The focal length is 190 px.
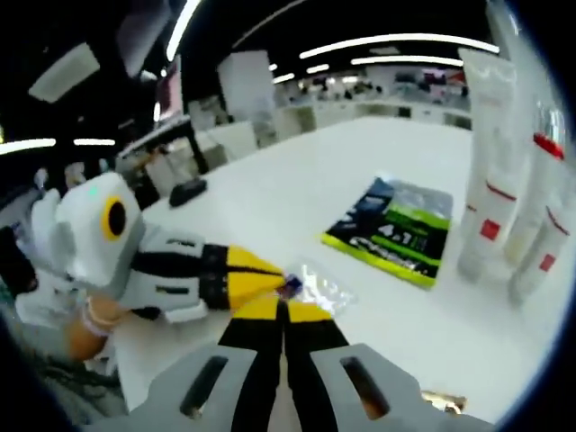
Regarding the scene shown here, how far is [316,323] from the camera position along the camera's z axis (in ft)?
0.26

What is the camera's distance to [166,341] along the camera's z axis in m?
0.12

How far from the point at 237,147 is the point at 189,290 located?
2.00m

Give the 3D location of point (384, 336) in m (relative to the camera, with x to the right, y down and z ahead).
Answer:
(0.070, 0.085, 0.101)

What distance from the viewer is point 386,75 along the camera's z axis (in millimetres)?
3342

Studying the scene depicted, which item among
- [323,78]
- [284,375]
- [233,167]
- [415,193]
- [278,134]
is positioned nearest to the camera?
[284,375]

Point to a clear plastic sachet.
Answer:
(318, 286)

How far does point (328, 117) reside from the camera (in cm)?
254.9

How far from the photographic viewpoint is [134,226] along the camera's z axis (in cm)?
11.3

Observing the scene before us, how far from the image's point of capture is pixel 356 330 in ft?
0.36

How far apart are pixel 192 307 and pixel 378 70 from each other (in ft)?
18.12

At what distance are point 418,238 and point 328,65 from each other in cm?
533.5

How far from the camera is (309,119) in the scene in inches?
118.94

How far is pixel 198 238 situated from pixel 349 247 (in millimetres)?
141

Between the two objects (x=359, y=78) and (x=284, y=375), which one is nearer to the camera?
(x=284, y=375)

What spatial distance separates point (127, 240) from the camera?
0.10 metres

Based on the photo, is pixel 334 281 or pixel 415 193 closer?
pixel 334 281

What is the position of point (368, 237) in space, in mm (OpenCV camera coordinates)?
(84, 23, 180)
